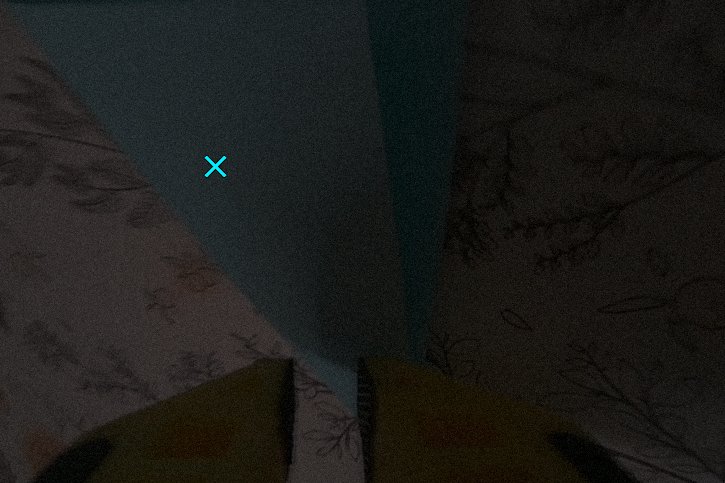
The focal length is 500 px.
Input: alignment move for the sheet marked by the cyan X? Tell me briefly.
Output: Slide 22 mm to the left and 34 mm up.
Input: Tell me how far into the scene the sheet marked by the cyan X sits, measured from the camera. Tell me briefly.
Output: Depth: 100 mm.
